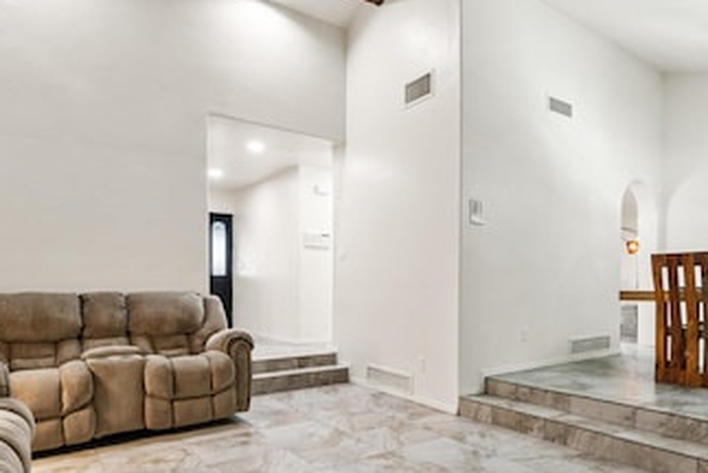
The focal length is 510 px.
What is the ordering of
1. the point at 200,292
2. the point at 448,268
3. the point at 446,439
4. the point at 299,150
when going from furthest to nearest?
the point at 299,150
the point at 200,292
the point at 448,268
the point at 446,439

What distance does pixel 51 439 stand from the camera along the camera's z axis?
3.18 metres

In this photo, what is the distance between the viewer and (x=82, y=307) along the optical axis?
390 centimetres

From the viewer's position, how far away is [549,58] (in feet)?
15.1

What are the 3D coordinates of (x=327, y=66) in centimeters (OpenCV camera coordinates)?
(-19, -168, 549)

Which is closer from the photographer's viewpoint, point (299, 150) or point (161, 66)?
point (161, 66)

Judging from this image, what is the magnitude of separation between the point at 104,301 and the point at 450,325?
253 cm

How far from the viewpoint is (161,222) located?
4.65 m

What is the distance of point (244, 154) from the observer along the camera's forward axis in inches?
243

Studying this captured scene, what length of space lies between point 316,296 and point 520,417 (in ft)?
11.8

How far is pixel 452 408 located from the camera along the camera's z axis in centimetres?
381

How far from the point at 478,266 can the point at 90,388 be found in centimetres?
276

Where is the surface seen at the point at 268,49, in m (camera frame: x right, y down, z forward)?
(-0.73, -1.72, 5.19)

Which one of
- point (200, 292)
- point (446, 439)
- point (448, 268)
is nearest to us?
point (446, 439)

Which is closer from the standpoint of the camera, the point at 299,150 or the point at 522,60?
the point at 522,60

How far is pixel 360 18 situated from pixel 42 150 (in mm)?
3015

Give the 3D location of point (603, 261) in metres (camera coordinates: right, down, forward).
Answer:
(2.62, 0.27, 4.98)

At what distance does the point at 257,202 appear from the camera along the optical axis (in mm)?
7592

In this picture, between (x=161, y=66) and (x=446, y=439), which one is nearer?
(x=446, y=439)

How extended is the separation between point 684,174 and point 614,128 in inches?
49.5

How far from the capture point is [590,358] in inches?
186

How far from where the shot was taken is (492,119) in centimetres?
413

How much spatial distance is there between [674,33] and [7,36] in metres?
5.52
